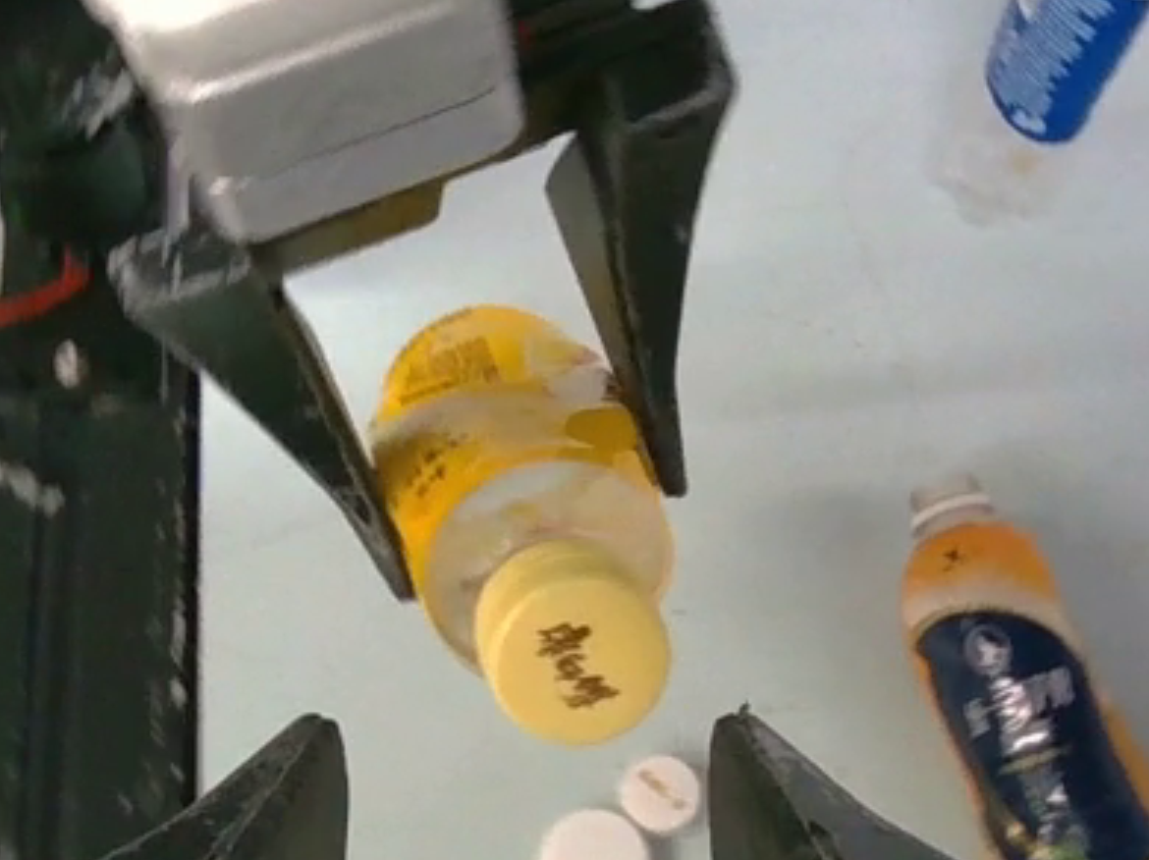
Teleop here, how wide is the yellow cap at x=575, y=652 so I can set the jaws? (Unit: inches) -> 1.1 in.
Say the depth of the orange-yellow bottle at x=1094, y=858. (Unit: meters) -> 0.421 m.
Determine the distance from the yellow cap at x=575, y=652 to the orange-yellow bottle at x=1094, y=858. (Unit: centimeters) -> 29.5 cm.
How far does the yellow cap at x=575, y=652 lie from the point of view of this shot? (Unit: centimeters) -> 20.2 cm.
